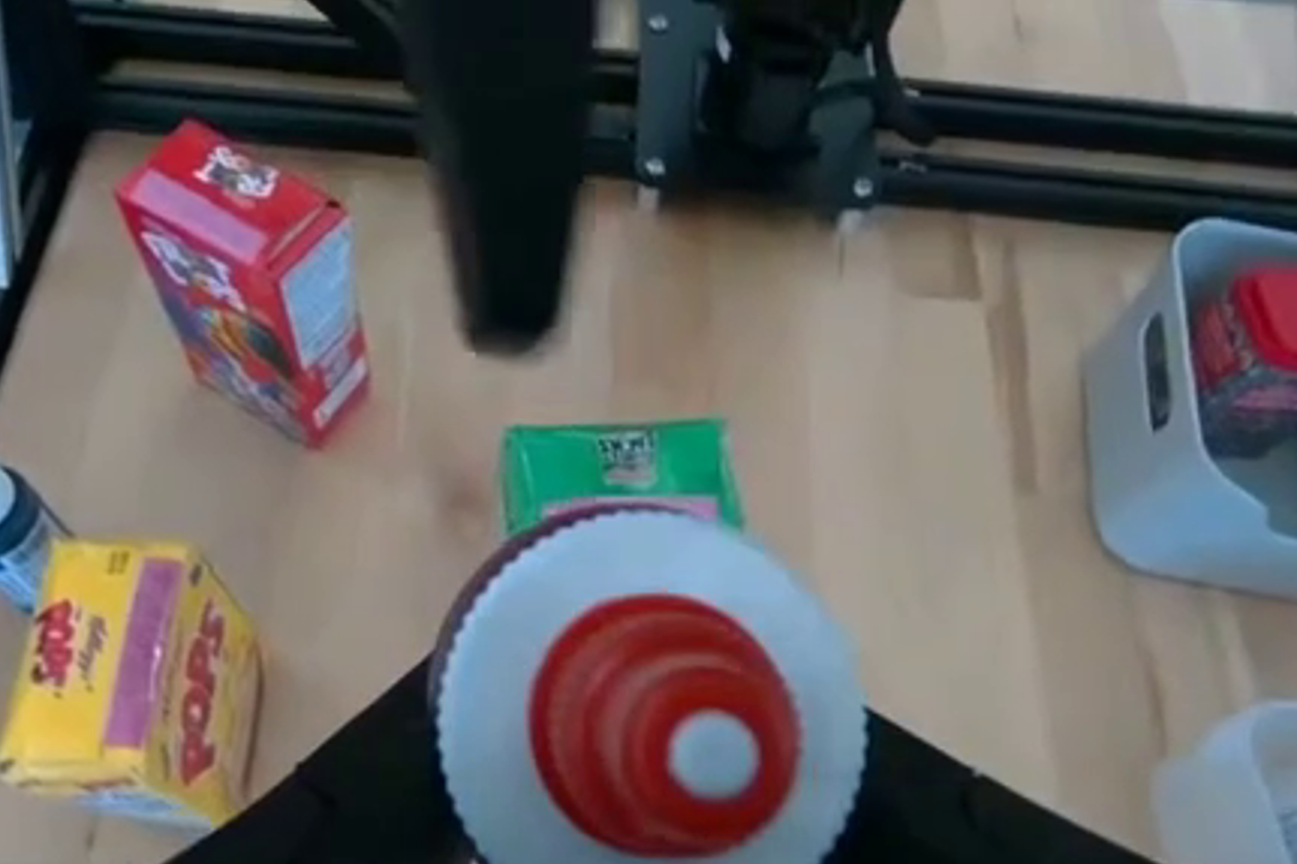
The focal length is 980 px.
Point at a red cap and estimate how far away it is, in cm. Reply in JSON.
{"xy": [660, 696], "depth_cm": 5.4}
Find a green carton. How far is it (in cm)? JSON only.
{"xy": [588, 462], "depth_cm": 30.3}
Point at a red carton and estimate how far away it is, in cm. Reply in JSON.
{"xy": [239, 233], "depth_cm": 33.6}
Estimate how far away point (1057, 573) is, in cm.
43.2
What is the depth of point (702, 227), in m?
0.506
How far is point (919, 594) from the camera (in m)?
0.425
